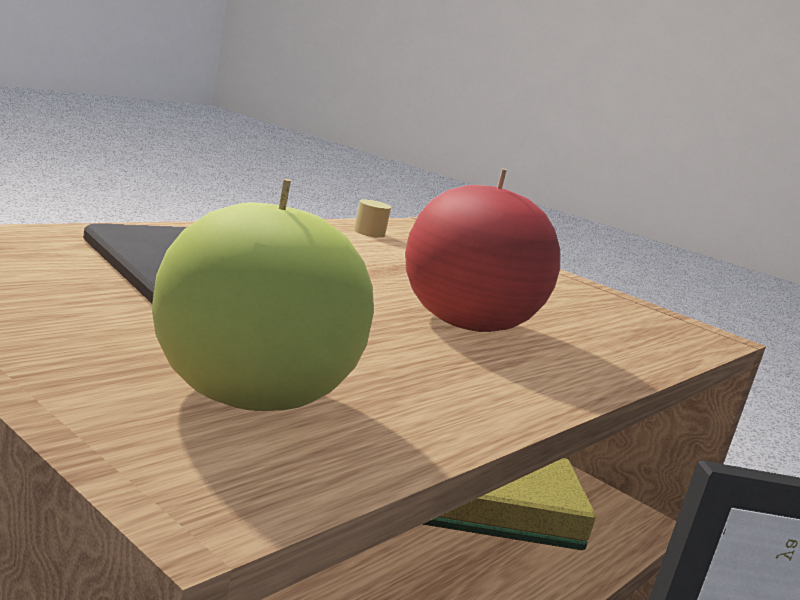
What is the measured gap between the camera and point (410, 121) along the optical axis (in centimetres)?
420.0

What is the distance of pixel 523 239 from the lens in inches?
15.46

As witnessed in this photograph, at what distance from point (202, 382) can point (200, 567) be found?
76 millimetres

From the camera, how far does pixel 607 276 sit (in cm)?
265.1

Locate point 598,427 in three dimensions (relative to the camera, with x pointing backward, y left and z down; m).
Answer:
(-0.358, -0.086, 0.055)

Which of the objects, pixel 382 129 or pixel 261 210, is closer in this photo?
pixel 261 210

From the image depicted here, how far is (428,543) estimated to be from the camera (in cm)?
47.3

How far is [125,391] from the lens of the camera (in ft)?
0.93

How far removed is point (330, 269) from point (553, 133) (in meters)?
3.67

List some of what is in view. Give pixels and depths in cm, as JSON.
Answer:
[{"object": "cap", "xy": [372, 218], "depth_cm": 58.6}]

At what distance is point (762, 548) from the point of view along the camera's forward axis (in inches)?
8.81

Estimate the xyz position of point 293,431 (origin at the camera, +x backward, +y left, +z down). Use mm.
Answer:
(-281, 36, 45)

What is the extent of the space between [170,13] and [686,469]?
4.52 meters

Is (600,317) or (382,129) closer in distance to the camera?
(600,317)

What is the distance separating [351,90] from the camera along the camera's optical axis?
4378 millimetres

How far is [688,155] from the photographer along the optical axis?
3.47 m

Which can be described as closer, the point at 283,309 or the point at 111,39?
the point at 283,309

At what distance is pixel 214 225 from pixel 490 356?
17.5cm
